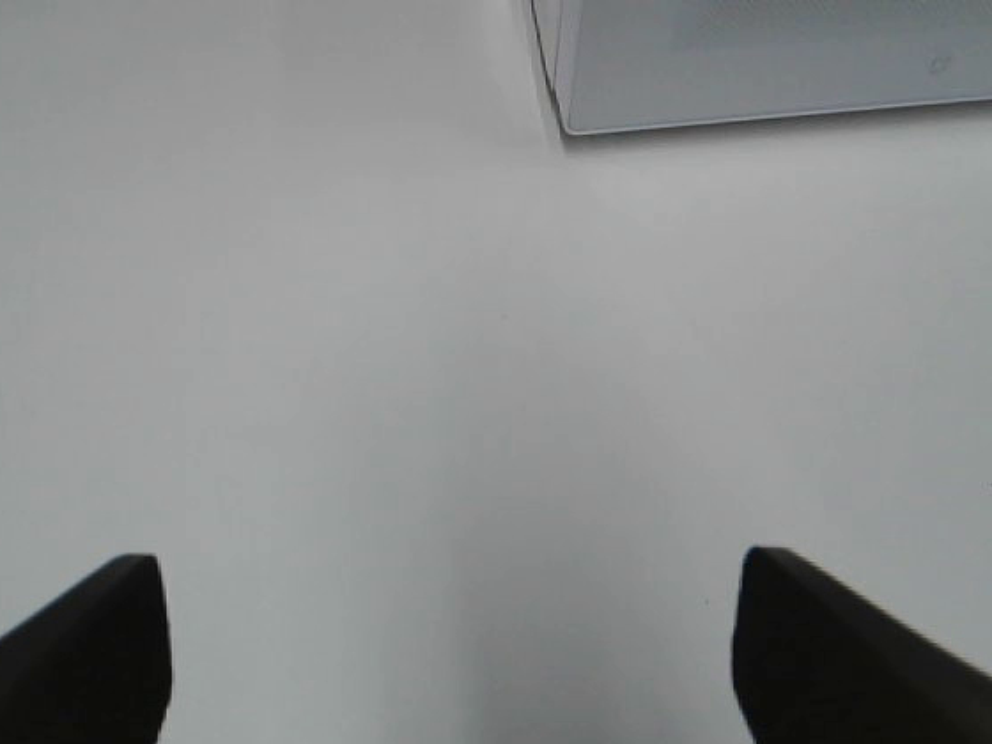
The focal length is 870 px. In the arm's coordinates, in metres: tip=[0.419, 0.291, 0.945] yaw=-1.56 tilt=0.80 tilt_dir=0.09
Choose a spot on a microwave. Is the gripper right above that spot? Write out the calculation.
Microwave: pixel (629, 62)
Going straight down, the gripper lands at: (486, 724)
Offset right in the image ≈ 0.064 m
Offset up in the image ≈ 0.257 m
Image right, in the arm's axes = (cos(yaw), sin(yaw)) = (cos(-1.56), sin(-1.56)) = (0.011, -1.000)
Image up, in the arm's axes = (-sin(yaw), cos(yaw)) = (1.000, 0.011)
Move = offset right × image right + offset up × image up = 0.064 × (0.011, -1.000) + 0.257 × (1.000, 0.011) = (0.258, -0.061) m
Goal = tip + move = (0.419, 0.291) + (0.258, -0.061) = (0.677, 0.230) m
Distance to move = √(0.258² + (-0.061)²) = 0.265 m
Lined up (within 0.02 m)? 0.265 ≥ 0.02, so no
